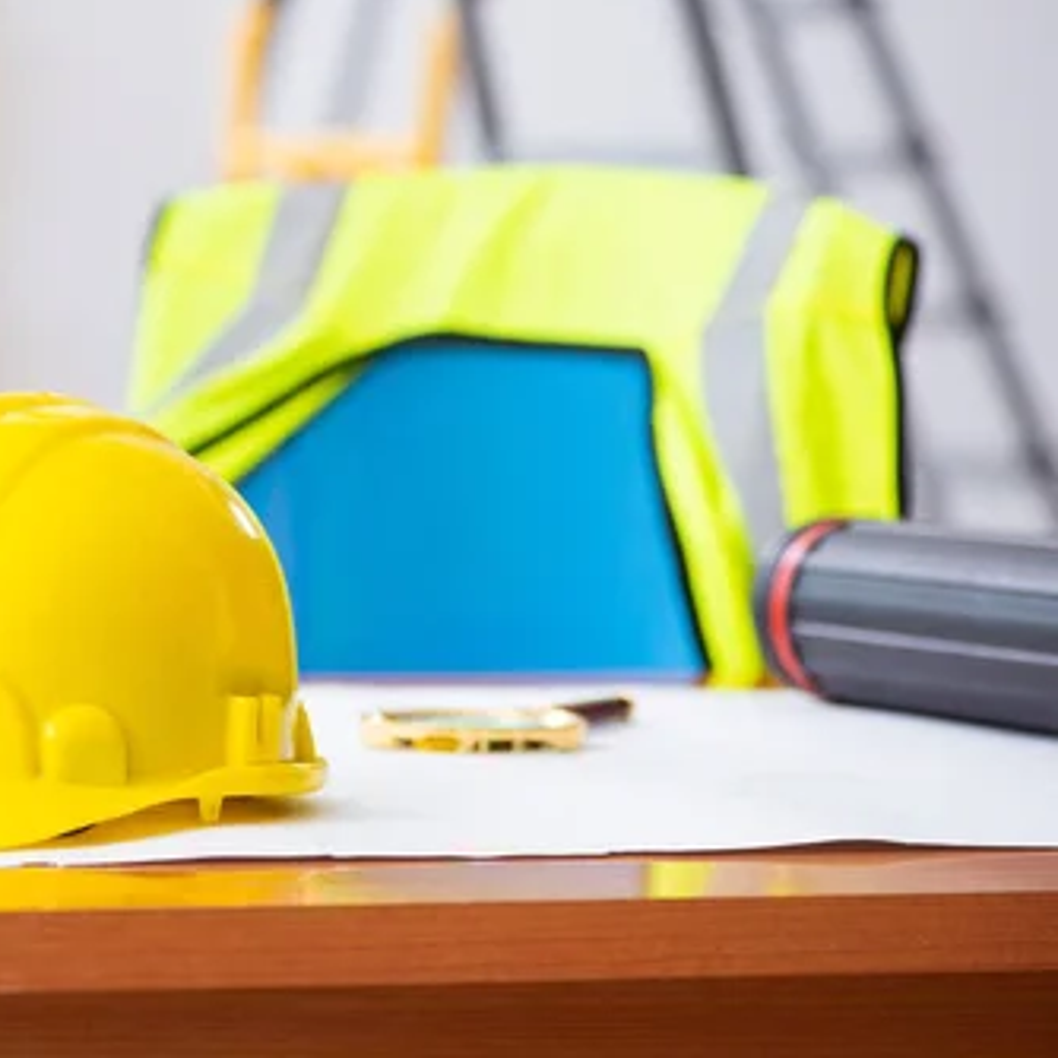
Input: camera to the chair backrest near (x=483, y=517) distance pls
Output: 2.49m
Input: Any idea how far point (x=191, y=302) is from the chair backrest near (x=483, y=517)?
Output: 0.30m
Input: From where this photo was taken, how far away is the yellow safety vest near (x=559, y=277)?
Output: 2.53m
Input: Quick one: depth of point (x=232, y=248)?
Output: 2.67m
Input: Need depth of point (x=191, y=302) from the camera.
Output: 2.68m
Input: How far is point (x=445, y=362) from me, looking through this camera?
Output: 2.54m
